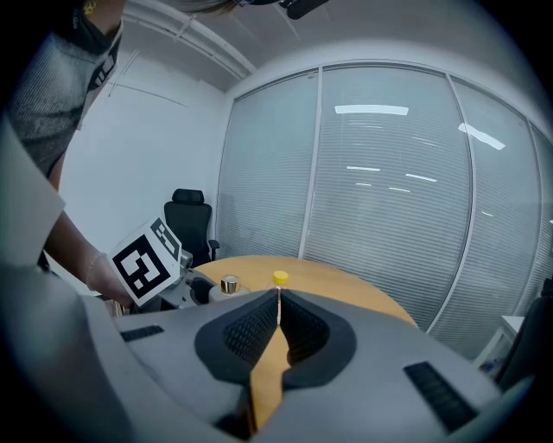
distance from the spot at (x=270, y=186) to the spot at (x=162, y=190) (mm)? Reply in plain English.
Approximately 1151 mm.
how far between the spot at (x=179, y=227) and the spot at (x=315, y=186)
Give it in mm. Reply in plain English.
Looks like 1375 mm.
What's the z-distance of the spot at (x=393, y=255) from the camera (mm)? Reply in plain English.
Roughly 611 mm from the viewpoint.
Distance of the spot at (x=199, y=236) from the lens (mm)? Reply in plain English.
Somewhere near 1310 mm.
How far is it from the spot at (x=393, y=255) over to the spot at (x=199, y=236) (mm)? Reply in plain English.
It comes to 1699 mm.
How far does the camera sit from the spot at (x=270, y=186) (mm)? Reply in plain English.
About 1047 mm from the camera.
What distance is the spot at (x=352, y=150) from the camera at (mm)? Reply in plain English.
It's roughly 707 mm from the lens.
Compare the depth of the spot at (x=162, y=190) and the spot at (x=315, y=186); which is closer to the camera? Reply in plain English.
The closer one is the spot at (x=315, y=186).
